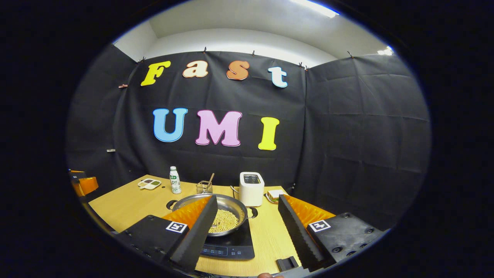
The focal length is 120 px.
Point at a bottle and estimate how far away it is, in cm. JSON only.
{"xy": [175, 180], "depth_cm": 63.1}
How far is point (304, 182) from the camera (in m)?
1.03
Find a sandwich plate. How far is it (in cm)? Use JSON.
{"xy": [274, 195], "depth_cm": 65.1}
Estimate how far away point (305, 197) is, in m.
0.97
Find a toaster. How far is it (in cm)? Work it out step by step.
Pixel: (251, 188)
Edge pixels: (239, 189), (264, 190)
Apparent span = √((264 − 239)² + (190 − 189)²) = 25 px
Real span ≈ 12.4 cm
Distance from the camera = focal length × real span / apparent span = 120 × 12.4 / 25 = 59.5 cm
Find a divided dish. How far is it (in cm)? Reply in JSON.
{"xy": [149, 183], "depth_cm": 62.6}
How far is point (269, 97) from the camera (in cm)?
106.0
